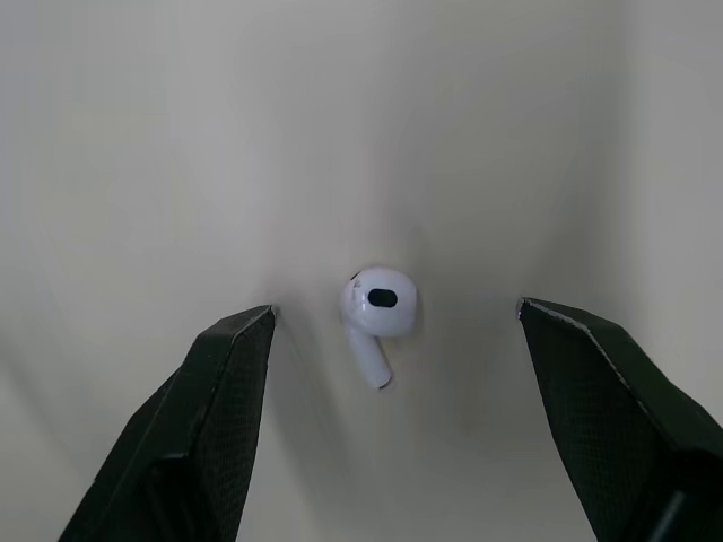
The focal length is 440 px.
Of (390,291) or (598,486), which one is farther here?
(390,291)

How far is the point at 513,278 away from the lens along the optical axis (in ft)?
0.321

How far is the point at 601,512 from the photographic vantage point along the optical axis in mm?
69

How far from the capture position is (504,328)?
0.101 m

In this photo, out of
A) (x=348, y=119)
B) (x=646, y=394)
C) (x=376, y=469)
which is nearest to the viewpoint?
(x=646, y=394)

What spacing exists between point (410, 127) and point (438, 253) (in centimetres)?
2.7

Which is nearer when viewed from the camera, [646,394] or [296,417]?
[646,394]

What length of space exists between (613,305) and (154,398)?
0.096 meters

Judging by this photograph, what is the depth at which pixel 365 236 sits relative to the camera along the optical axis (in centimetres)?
9.6

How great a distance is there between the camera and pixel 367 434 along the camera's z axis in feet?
0.370

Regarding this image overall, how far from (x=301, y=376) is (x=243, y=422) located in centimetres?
3.1

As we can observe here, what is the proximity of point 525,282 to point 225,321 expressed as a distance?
2.56 inches

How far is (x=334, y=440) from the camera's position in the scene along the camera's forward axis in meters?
0.114

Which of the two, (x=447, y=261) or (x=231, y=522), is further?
(x=447, y=261)

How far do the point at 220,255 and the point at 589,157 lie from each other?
0.081 m

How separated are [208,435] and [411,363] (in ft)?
0.178

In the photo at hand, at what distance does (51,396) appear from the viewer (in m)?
0.115

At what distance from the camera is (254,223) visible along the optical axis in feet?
0.318

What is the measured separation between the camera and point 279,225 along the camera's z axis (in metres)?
0.097

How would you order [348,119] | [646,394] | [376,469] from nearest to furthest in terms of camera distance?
1. [646,394]
2. [348,119]
3. [376,469]

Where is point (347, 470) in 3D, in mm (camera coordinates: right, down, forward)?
(-4, 53, 116)

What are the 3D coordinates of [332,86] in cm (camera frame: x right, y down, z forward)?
(-0.6, -3.7, 8.7)

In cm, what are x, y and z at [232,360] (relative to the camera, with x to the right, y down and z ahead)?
(-2.1, 1.5, 7.3)
